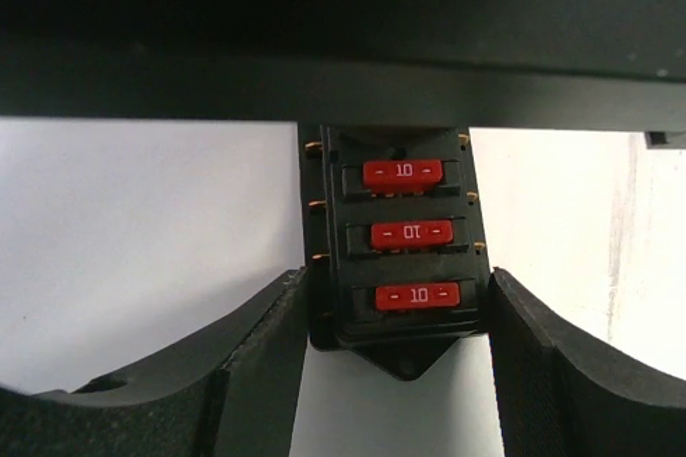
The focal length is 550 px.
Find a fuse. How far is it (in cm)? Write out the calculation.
Pixel: (403, 234)
Opposite edges: (370, 236), (451, 233)
Apparent size = √((451 - 370)² + (236 - 233)²) = 81 px
Actual size ≈ 2.1 cm
Distance from the camera = focal length · actual size / apparent size = 550 · 2.1 / 81 = 14.3 cm
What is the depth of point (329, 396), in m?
0.151
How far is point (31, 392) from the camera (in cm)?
14.3
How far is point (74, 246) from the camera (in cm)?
15.4
